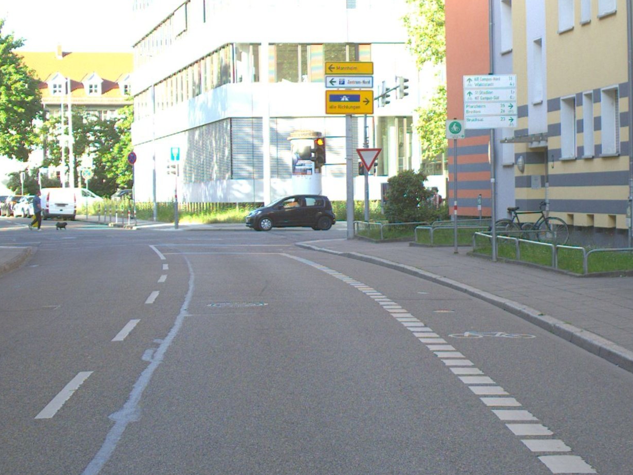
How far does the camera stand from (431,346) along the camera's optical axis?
1675 cm

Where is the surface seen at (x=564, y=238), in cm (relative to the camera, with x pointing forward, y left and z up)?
(3405, -480, -3)

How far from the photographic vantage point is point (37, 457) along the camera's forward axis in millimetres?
9914

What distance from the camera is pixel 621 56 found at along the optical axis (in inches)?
1369

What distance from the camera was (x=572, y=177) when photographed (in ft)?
128

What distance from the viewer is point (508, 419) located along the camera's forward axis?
455 inches

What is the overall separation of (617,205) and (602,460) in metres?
26.0

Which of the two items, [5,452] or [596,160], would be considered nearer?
[5,452]

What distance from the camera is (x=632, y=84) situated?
34188 mm

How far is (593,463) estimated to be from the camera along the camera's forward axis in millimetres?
9690

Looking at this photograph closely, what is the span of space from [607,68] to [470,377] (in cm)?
2275

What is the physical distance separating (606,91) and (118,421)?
26.0 m

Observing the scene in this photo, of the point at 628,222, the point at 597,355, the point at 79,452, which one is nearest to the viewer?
the point at 79,452

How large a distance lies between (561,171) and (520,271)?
12.7m

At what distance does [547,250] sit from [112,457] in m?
25.8

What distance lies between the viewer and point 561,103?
1573 inches

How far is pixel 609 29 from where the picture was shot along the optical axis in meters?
35.7

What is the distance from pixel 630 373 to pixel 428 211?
119 feet

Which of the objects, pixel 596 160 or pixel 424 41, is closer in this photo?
pixel 596 160

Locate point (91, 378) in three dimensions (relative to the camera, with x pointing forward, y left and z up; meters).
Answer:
(13.89, 1.77, -1.10)

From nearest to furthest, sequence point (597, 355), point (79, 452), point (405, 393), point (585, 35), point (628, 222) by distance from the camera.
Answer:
point (79, 452)
point (405, 393)
point (597, 355)
point (628, 222)
point (585, 35)

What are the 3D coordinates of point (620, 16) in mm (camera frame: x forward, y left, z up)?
(34817, -6035, 4359)

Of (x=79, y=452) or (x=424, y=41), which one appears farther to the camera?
(x=424, y=41)
